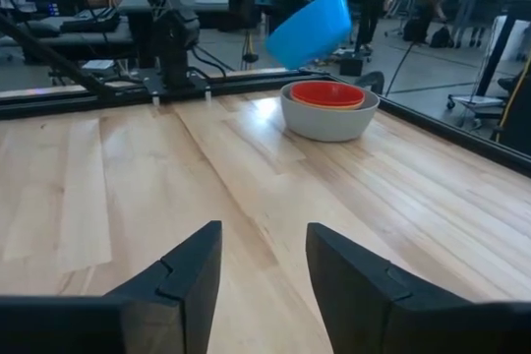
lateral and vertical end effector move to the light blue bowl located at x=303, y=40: Right by 2.6 inches, then up by 3.0 inches.
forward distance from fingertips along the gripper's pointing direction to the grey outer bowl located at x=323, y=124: 15.2 inches.
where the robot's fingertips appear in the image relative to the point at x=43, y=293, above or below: Above.
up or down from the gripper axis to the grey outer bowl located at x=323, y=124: Down.
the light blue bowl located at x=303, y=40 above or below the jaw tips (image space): Above.
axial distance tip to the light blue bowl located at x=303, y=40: 12.7 inches.
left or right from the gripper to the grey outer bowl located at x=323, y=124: Right.
